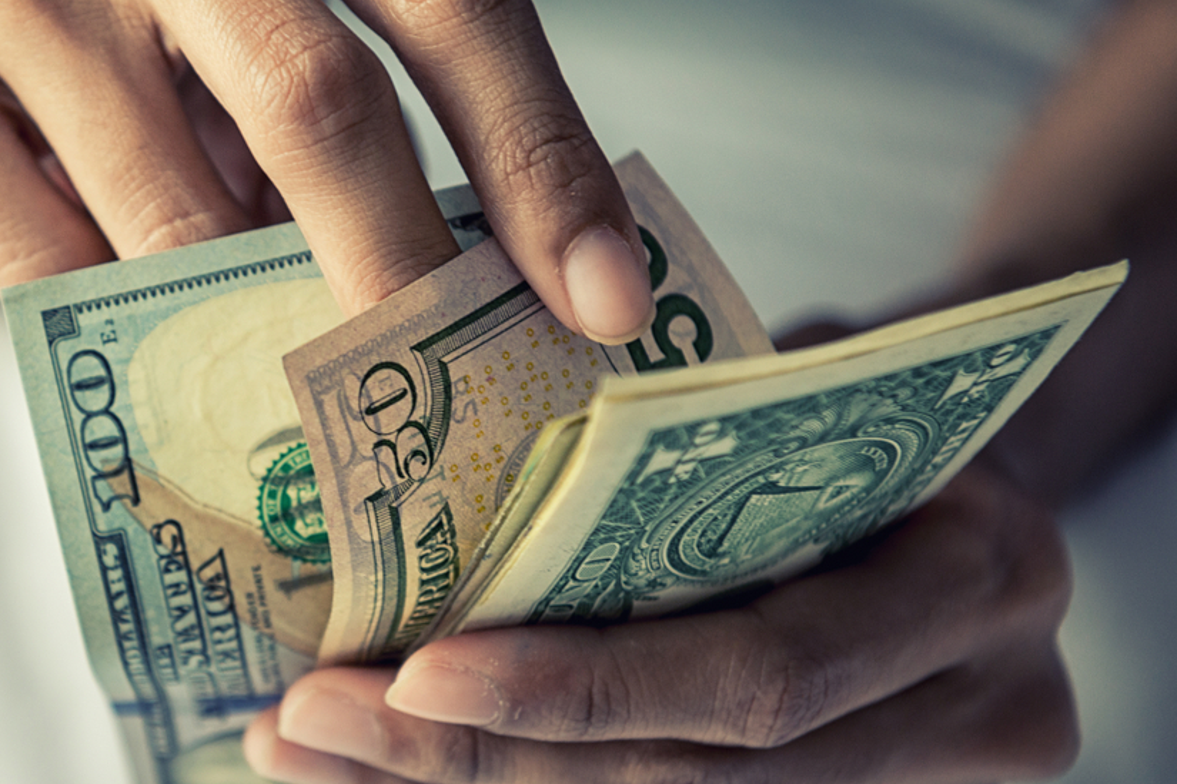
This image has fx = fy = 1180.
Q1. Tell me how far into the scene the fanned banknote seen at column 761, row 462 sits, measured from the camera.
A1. 14.3 centimeters

